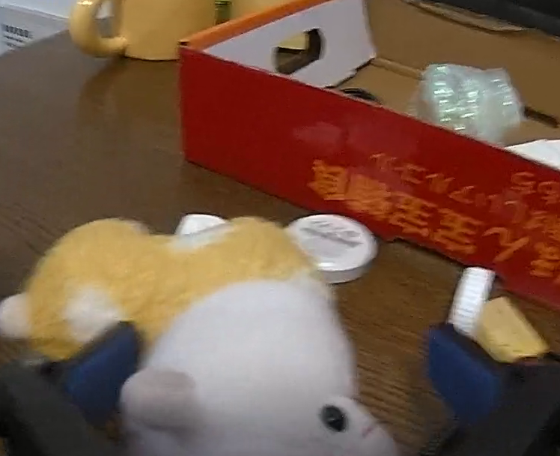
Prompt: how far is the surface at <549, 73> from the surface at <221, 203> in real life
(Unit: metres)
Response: 0.278m

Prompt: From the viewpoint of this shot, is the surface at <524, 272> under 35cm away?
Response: Yes

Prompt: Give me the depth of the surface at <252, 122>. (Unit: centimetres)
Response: 27.7cm

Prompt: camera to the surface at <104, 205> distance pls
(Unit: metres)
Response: 0.284m

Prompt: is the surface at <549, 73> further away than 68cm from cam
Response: No

